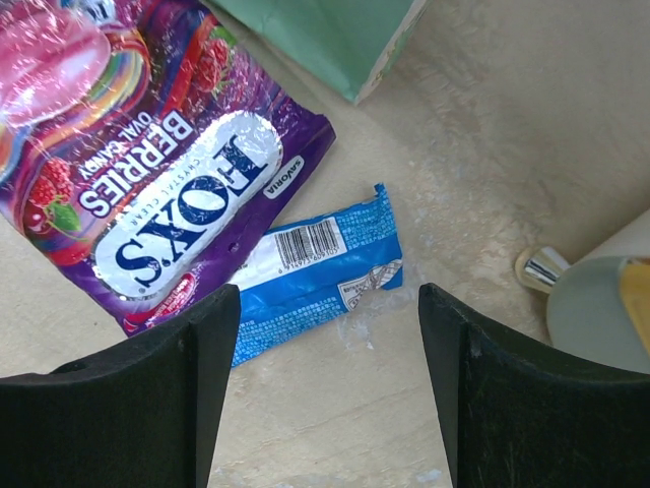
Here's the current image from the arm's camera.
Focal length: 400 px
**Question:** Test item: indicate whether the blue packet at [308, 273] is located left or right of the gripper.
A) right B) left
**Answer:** B)

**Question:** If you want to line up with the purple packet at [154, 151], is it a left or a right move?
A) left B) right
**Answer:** A)

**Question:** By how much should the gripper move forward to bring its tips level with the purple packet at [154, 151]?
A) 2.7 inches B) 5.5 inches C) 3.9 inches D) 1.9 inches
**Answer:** D)

